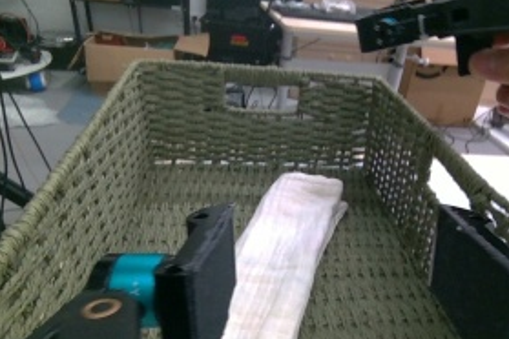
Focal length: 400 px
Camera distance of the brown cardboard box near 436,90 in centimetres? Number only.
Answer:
245.8
